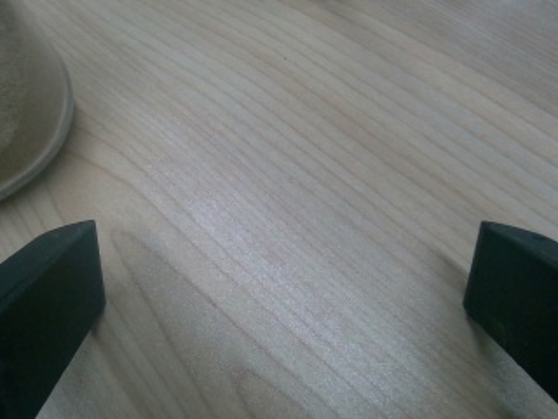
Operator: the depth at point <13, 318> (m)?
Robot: 0.058 m
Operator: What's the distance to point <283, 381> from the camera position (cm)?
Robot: 12.1 cm
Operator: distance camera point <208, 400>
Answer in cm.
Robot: 11.7 cm
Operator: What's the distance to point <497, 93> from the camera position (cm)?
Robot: 18.2 cm
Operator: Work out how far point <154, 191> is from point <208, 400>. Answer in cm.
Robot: 7.8 cm
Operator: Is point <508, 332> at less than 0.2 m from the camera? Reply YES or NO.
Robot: YES
